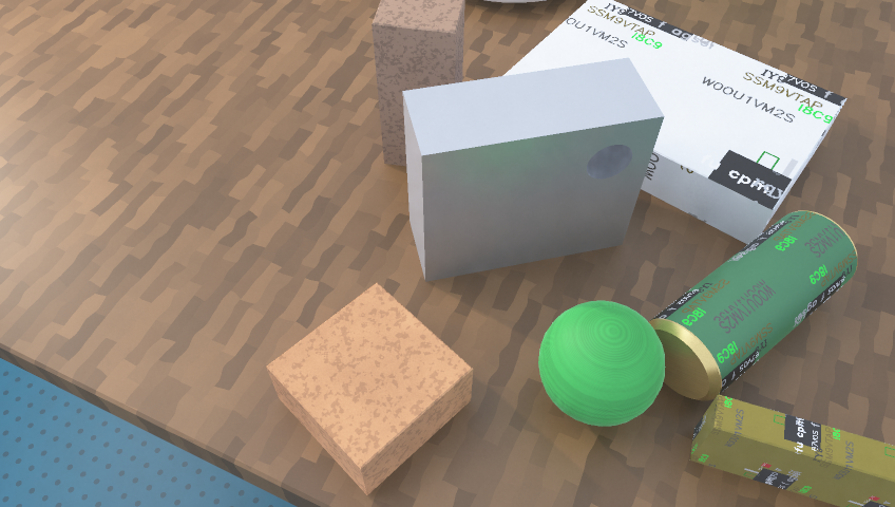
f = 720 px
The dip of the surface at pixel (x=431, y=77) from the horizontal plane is 90°.
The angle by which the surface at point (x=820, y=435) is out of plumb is 90°.
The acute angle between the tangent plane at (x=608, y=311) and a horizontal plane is 27°.
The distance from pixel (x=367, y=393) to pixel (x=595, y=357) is 0.117m.
